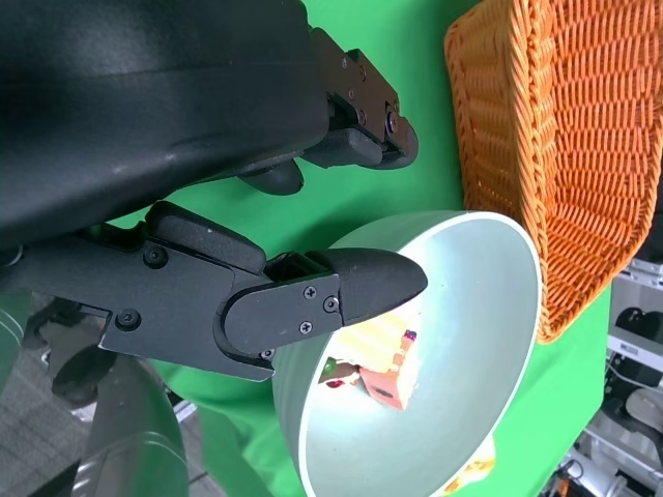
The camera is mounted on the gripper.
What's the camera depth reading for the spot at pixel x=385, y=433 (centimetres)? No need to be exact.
30 centimeters.

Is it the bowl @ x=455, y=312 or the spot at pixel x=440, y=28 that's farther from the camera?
The bowl @ x=455, y=312.

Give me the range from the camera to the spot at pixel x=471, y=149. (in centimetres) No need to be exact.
32 centimeters.

